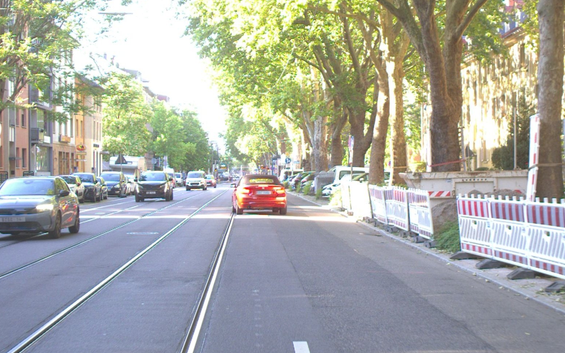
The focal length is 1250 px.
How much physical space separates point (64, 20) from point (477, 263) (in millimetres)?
48570

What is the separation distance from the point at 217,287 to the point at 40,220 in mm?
11818

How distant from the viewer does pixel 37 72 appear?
71879 millimetres

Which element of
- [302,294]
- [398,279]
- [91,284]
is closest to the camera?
[302,294]

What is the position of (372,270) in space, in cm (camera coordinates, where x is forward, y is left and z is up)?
(1943, -140, -145)

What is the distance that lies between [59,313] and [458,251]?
38.9 ft

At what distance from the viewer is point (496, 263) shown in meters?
19.8

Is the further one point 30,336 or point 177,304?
point 177,304

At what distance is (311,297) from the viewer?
15160 millimetres

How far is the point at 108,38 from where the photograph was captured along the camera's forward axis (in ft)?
237

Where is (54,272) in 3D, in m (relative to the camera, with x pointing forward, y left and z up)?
(18.81, 3.45, -1.44)

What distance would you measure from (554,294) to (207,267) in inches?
245

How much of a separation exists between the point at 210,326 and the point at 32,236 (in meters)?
16.9

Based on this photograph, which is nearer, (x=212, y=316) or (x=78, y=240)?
(x=212, y=316)

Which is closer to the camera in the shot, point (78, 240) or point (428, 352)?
point (428, 352)

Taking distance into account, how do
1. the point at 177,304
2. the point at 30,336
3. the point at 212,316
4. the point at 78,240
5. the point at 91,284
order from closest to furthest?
the point at 30,336 → the point at 212,316 → the point at 177,304 → the point at 91,284 → the point at 78,240

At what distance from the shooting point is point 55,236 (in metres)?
28.8

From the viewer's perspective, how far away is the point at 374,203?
39342 millimetres

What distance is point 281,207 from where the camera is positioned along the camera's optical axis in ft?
142

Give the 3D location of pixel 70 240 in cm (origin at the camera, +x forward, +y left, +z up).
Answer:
(2754, 469, -141)

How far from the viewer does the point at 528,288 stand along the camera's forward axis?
16.6 meters

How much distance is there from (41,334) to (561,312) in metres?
5.91

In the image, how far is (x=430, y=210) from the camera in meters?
27.0
